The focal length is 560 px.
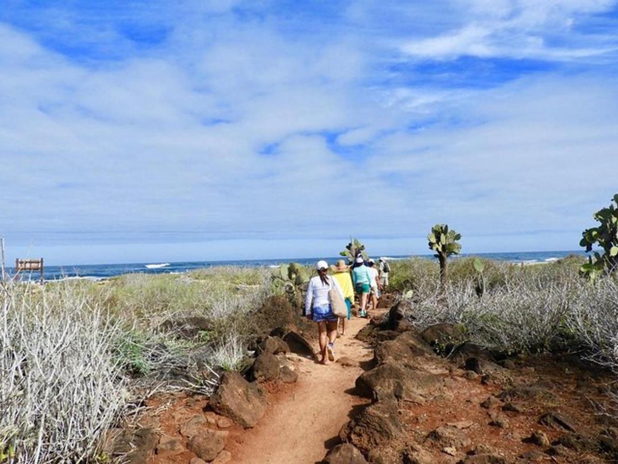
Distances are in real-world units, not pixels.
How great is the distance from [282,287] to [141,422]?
807 cm

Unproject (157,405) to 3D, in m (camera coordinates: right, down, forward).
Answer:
(-1.68, 1.91, 6.24)

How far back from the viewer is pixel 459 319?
896 cm

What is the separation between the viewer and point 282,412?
6.46 metres

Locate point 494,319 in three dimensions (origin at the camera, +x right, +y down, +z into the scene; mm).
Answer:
(2724, 1279, 8262)

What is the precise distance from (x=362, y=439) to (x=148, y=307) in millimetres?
8630

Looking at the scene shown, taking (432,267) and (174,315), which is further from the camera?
(432,267)

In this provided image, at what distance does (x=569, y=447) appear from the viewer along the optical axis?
465cm

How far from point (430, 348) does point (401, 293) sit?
25.4ft

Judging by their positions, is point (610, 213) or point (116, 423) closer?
point (116, 423)

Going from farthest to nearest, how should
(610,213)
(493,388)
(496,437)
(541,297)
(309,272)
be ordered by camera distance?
(309,272) > (610,213) > (541,297) > (493,388) > (496,437)

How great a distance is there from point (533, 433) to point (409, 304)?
20.0ft

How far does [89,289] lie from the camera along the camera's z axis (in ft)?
34.6

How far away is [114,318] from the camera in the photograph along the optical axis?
333 inches

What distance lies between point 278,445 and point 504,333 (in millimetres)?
3624

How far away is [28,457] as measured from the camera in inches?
166

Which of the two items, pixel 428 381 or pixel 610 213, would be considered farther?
pixel 610 213

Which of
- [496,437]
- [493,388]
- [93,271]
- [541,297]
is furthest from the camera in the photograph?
[93,271]

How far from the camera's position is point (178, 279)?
22.1m

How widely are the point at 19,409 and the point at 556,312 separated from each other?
253 inches

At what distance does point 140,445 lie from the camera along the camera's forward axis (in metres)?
5.12

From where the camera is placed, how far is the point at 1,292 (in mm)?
5460

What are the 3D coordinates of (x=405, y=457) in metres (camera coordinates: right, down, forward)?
(0.83, 1.93, 4.84)
